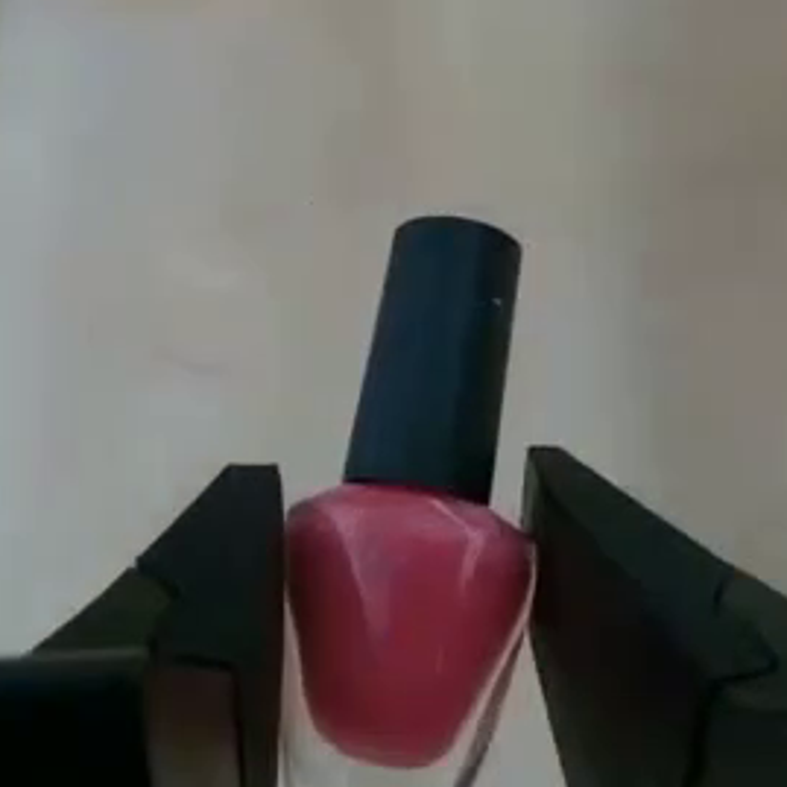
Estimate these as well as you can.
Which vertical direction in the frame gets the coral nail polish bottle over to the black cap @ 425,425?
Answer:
up
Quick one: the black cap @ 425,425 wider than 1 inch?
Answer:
no
